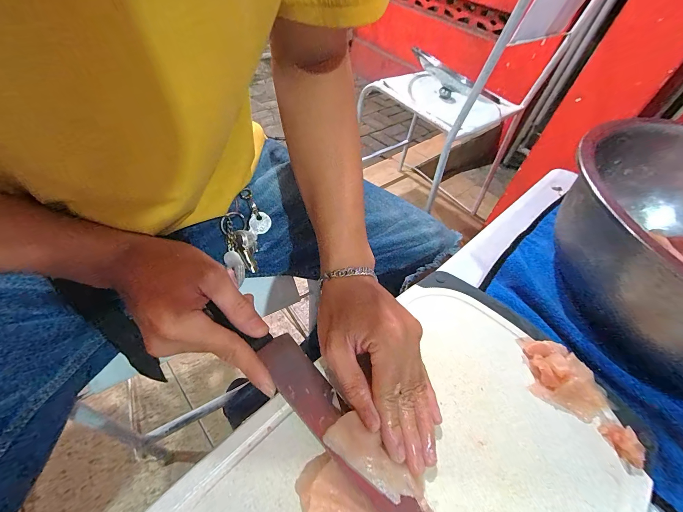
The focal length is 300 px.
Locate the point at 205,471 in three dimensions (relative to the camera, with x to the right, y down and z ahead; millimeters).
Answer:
(-91, 145, 202)

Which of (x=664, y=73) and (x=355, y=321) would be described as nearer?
(x=355, y=321)

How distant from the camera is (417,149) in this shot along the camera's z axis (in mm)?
1554

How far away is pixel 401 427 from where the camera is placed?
0.215m

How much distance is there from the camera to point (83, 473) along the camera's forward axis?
1.834ft

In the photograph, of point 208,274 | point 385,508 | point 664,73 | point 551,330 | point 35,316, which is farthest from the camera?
point 664,73

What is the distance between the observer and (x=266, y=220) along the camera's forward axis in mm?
346

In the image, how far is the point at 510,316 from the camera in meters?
0.309

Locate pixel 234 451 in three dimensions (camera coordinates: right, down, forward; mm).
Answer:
(-75, 138, 212)

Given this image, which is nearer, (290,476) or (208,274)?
(290,476)

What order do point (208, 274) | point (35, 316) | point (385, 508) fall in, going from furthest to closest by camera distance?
point (35, 316)
point (208, 274)
point (385, 508)

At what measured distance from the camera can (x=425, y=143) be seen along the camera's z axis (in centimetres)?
155.3

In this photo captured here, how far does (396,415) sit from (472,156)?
6.240 ft

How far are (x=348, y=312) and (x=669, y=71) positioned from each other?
757 mm

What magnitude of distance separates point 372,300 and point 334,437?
9.9 centimetres

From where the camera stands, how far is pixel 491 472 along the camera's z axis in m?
0.221

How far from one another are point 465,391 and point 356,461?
0.113 meters

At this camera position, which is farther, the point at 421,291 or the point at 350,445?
the point at 421,291

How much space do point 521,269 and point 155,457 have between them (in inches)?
29.30

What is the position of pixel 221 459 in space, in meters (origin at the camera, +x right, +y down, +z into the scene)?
(-0.083, 0.141, 0.208)

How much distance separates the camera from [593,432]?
24.5 cm

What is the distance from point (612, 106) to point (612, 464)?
2.408ft

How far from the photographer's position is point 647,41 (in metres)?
0.572
